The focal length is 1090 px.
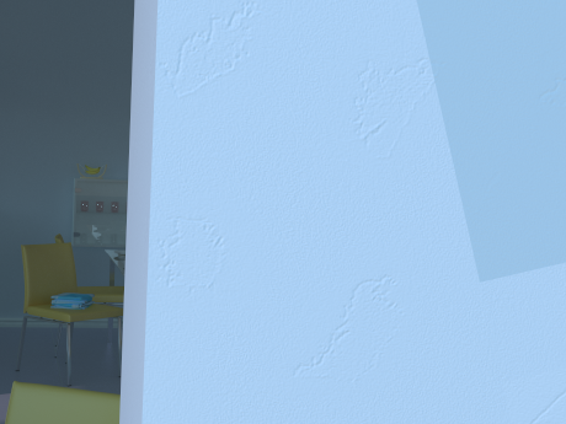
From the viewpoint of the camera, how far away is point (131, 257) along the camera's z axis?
1152 millimetres

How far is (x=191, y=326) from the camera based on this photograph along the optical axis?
3.37 feet

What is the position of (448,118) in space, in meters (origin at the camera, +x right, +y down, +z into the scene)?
(0.16, -0.09, 1.07)

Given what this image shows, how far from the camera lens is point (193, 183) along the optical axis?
102 cm

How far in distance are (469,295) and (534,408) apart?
0.14m

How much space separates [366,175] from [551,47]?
0.23 meters

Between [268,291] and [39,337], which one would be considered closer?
[268,291]

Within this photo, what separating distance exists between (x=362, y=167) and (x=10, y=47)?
6.43 metres

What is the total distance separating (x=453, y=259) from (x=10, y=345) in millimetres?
5877

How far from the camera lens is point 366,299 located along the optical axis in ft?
3.50

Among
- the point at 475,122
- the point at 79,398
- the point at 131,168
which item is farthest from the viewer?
the point at 79,398

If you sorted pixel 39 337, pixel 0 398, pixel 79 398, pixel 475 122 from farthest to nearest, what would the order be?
pixel 39 337, pixel 0 398, pixel 79 398, pixel 475 122

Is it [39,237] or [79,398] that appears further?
[39,237]

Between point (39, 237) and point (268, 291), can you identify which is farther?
point (39, 237)

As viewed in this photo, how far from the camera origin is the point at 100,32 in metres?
7.26

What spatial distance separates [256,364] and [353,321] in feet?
0.34

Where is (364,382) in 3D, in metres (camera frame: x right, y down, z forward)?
(0.08, 0.17, 1.07)

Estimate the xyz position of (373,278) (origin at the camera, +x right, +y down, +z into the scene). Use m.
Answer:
(0.09, 0.06, 1.07)

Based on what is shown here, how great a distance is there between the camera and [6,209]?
719 cm

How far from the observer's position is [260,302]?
1.04 metres

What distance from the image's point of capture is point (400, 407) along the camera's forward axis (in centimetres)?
108

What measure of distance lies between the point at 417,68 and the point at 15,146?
6.41 meters

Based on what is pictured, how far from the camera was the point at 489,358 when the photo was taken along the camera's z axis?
43.4 inches
